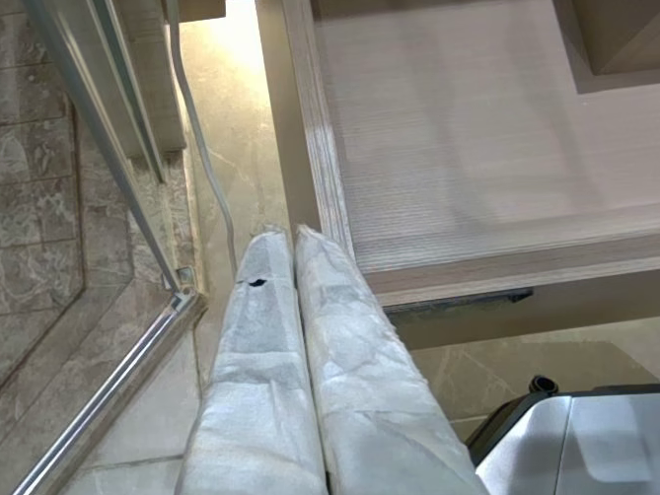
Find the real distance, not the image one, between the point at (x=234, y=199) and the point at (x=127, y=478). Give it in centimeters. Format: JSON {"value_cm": 33.7}
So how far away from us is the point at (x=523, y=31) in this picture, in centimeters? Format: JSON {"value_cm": 57.1}
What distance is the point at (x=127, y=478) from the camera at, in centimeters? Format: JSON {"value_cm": 64.7}
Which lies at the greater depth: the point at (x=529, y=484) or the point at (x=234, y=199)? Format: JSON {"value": "point at (x=234, y=199)"}
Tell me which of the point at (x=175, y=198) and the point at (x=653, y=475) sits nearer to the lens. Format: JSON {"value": "point at (x=653, y=475)"}
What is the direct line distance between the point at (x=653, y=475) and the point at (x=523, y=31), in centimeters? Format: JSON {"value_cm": 36.1}
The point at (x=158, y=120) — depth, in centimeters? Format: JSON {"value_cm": 64.3}
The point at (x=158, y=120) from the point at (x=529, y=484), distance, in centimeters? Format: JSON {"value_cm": 46.7}
